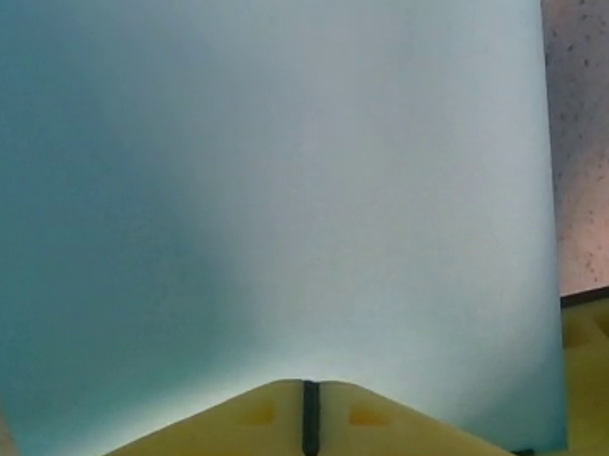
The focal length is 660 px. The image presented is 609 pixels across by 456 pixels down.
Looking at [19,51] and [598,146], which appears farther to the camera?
[598,146]

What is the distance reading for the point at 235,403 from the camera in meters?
0.083

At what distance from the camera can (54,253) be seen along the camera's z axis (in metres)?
0.084

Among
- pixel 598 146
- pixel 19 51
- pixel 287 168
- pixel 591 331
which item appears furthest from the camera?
pixel 598 146

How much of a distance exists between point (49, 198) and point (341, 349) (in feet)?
0.169

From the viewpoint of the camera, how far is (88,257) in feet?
0.284

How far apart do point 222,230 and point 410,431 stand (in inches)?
1.47

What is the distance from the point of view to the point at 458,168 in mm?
106

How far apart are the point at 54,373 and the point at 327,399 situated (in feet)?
0.119

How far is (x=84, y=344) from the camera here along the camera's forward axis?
0.294 feet

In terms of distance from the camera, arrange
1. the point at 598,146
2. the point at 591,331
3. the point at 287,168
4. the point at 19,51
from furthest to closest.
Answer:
1. the point at 598,146
2. the point at 591,331
3. the point at 287,168
4. the point at 19,51

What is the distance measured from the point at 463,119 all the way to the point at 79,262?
2.43 inches

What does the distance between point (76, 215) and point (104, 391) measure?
26mm

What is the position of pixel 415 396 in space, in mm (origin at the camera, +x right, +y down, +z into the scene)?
(19, 29, 115)

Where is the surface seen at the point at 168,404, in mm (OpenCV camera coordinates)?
(-20, 26, 99)

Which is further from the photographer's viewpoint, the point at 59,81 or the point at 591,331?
the point at 591,331

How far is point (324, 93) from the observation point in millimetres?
94

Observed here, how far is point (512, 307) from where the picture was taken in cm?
11.6

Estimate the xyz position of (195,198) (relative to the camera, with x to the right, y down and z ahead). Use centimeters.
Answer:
(-1.5, -0.4, 9.1)

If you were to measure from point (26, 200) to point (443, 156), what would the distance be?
62 millimetres

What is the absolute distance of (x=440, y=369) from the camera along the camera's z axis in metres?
0.116

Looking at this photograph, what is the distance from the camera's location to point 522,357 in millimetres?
121

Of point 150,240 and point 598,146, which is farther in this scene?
point 598,146
